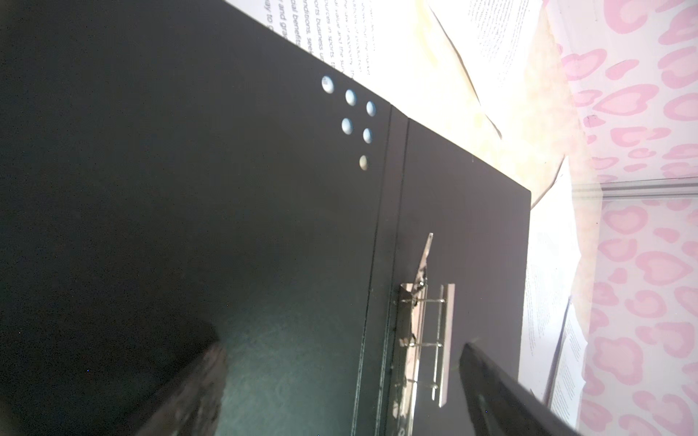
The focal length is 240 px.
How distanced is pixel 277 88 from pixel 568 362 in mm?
637

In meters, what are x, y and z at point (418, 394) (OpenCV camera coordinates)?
(0.056, 0.119, 0.176)

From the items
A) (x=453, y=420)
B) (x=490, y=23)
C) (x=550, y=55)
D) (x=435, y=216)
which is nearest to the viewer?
(x=435, y=216)

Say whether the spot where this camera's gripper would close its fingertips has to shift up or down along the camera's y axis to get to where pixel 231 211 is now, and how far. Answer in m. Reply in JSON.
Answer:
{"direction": "up", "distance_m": 0.053}

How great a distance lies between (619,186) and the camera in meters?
0.613

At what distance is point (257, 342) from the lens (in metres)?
0.108

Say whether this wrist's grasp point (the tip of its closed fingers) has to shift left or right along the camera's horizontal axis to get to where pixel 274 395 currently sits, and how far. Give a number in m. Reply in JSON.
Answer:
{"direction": "left", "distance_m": 0.029}

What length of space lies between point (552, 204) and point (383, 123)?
36.2 cm

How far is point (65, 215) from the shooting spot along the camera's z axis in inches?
2.86

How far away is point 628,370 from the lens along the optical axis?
0.528m

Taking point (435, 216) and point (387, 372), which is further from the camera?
point (435, 216)

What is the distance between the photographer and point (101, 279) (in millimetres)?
78

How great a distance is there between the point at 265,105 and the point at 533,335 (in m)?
0.416

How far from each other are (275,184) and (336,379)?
0.338 feet

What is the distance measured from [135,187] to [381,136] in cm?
12.1

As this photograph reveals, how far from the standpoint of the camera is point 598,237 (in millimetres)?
636

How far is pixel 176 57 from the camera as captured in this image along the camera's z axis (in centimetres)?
8.8

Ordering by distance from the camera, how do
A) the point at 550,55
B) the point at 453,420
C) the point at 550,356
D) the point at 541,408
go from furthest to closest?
the point at 550,356, the point at 550,55, the point at 453,420, the point at 541,408

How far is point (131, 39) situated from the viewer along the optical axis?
0.264 ft

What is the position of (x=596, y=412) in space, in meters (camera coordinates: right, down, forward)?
(0.565, 0.400, 0.538)

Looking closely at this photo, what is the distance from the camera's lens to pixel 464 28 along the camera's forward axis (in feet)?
0.674

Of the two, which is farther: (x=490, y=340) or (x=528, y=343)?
(x=528, y=343)

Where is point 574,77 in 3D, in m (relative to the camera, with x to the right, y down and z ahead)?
(0.415, -0.231, 0.430)

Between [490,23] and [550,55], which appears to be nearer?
[490,23]

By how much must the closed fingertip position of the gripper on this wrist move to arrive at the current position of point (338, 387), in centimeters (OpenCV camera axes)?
(0.0, 3.7, 4.0)

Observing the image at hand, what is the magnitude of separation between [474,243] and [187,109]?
229mm

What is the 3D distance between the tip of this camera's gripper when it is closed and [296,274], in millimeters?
40
